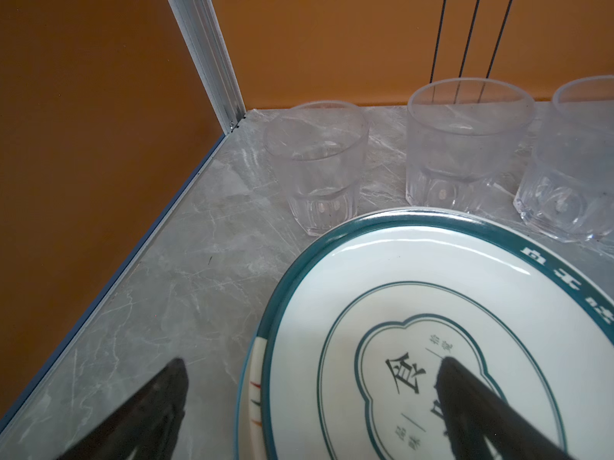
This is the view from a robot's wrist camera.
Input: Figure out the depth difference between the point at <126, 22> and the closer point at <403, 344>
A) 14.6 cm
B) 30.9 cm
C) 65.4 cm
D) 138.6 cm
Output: A
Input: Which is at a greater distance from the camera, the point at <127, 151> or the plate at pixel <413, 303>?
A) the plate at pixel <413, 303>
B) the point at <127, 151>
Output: B
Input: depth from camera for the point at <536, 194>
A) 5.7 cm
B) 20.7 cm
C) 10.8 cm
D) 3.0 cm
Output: B
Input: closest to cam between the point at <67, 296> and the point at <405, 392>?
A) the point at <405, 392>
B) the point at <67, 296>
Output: A
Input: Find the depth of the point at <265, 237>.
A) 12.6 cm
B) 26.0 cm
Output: B
